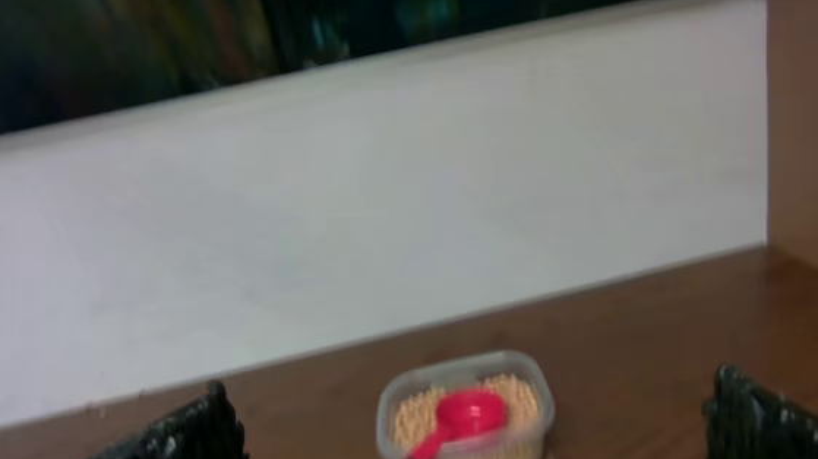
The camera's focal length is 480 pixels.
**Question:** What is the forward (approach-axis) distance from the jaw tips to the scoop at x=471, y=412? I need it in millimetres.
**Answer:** 266

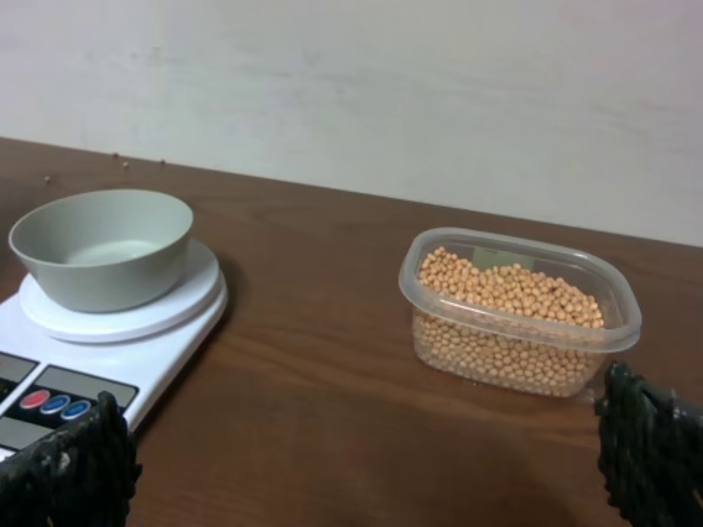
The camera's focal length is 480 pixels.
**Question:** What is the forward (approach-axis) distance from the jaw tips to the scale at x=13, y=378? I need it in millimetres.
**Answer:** 163

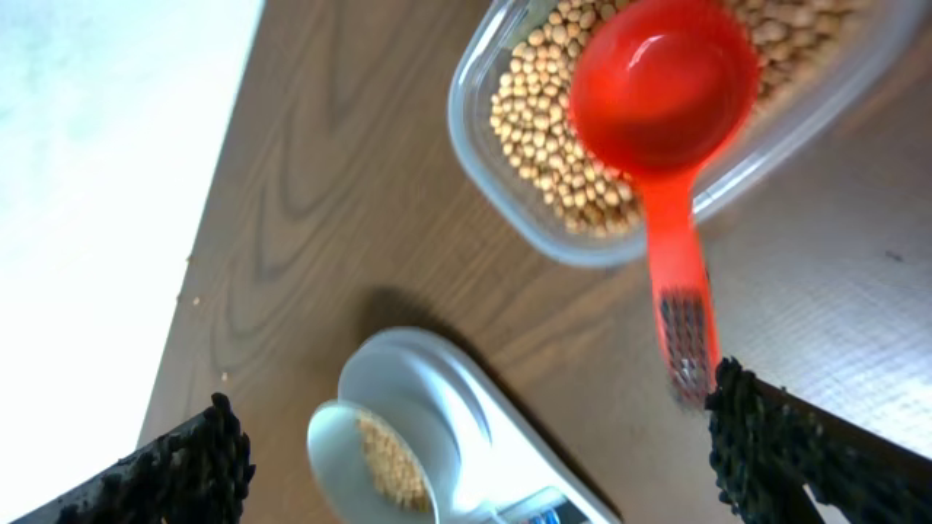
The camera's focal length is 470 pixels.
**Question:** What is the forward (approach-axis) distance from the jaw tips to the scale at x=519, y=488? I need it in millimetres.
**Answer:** 161

